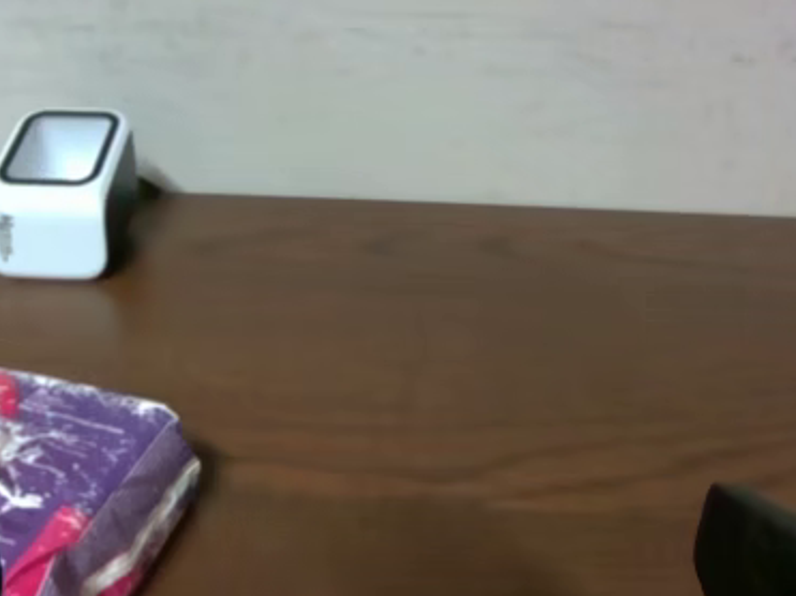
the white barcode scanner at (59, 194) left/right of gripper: Left.
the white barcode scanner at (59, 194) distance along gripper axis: 37.8 cm.
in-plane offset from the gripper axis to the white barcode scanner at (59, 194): Left: 18.3 cm, then down: 5.1 cm.
